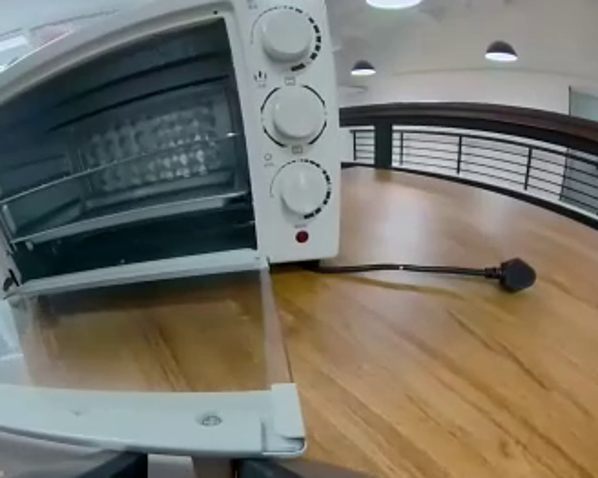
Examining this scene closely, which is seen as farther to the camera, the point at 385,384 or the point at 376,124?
the point at 376,124

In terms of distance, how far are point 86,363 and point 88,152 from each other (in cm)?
40.3

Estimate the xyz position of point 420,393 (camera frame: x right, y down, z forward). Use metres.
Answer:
(0.083, 0.090, 0.163)

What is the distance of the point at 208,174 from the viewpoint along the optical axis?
45.4 centimetres

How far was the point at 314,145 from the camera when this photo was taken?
24.8 cm

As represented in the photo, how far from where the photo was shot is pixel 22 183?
0.263 m

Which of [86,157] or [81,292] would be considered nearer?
[81,292]

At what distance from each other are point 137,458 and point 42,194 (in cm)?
43.0

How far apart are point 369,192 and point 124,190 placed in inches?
20.19

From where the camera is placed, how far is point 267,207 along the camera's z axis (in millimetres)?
265

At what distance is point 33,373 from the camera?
5.48 inches

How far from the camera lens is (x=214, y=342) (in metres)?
0.197

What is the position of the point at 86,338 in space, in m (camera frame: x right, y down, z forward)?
(-0.190, 0.084, 0.189)

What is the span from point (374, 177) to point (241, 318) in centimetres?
72.2

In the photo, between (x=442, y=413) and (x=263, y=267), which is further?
(x=263, y=267)

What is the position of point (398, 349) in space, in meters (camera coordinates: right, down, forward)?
(0.076, 0.075, 0.200)

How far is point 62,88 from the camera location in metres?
0.214

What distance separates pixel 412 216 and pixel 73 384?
53.3 cm

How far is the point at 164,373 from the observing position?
16.1cm

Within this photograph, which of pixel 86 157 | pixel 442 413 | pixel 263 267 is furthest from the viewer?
pixel 86 157

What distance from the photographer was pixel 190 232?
1.012 feet

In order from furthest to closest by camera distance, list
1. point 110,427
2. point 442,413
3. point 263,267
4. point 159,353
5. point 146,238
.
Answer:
point 146,238 → point 263,267 → point 159,353 → point 442,413 → point 110,427

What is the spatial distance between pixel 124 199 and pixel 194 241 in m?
0.221
